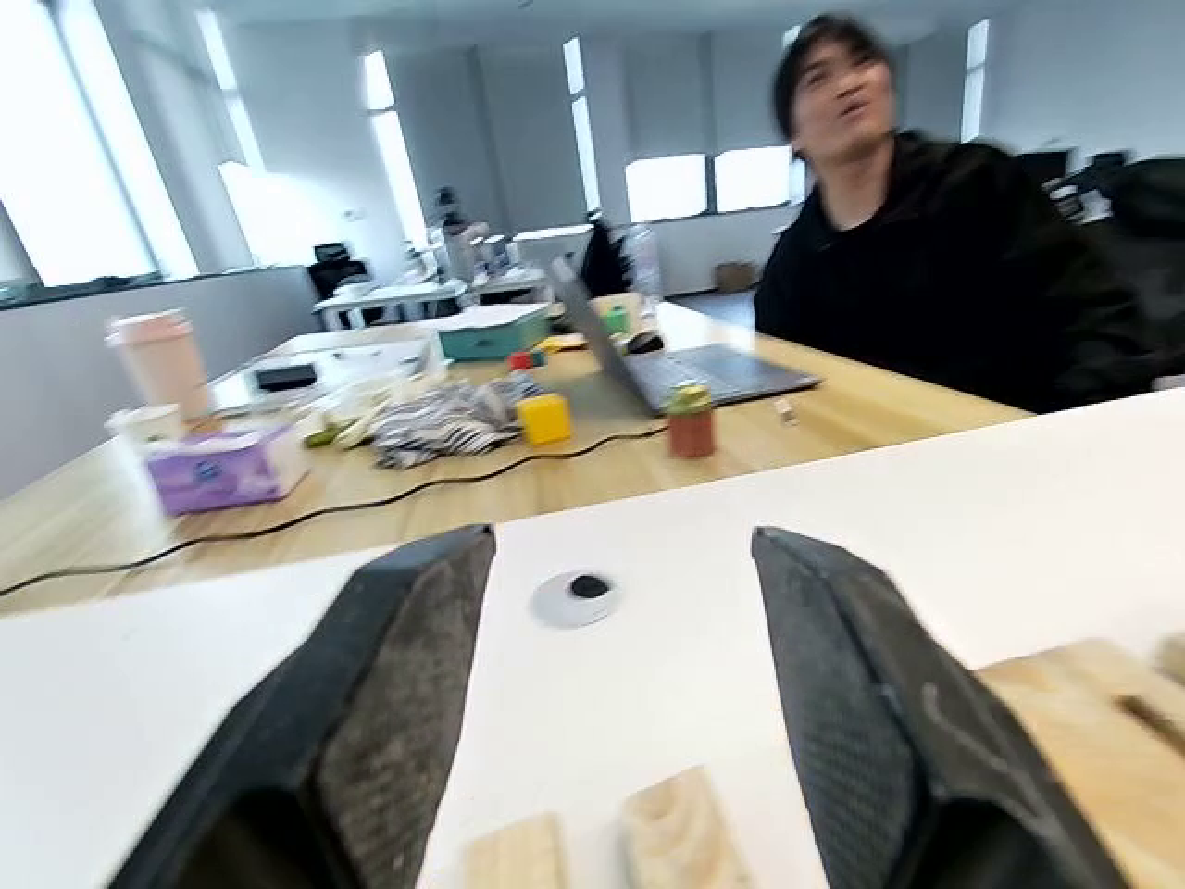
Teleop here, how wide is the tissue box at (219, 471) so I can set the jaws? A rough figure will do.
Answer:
Probably around 8 cm.
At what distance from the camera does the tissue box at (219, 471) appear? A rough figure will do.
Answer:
It's about 60 cm away.
